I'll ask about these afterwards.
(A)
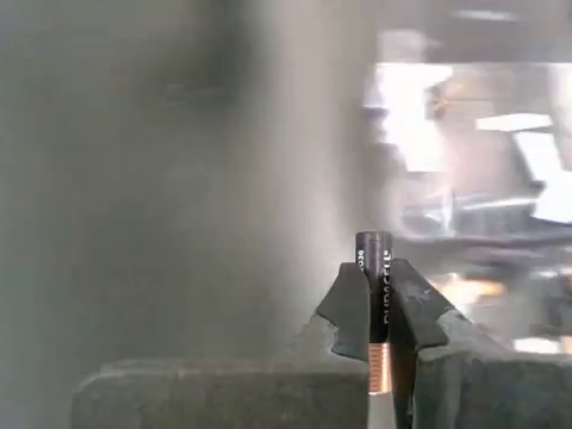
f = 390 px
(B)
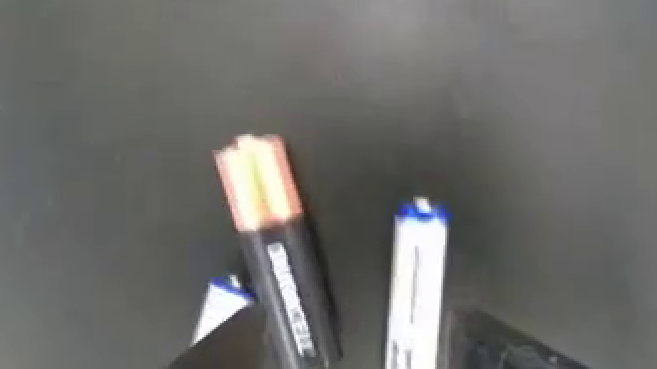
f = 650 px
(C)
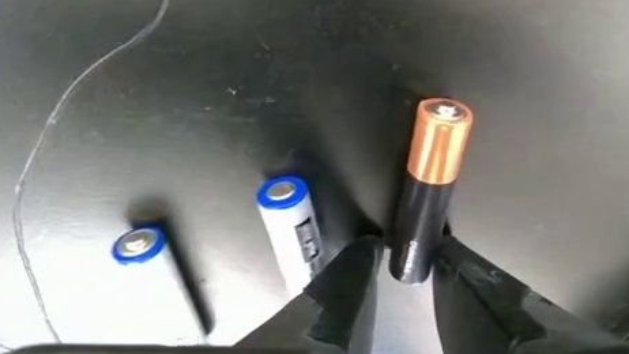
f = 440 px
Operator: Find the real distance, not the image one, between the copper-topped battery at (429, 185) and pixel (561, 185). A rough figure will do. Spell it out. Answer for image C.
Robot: three centimetres
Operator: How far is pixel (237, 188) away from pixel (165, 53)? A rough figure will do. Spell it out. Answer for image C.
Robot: three centimetres
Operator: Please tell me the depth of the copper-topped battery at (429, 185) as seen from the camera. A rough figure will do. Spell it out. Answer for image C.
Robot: eight centimetres
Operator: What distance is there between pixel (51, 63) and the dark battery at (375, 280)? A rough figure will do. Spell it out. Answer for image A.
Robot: thirty-one centimetres
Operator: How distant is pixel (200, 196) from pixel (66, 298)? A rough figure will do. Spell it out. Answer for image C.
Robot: four centimetres
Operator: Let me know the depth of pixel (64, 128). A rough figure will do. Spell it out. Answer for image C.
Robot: eight centimetres
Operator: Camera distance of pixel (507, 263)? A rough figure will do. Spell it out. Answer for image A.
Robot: twenty-eight centimetres
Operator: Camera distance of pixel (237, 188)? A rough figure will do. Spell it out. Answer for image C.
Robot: nine centimetres
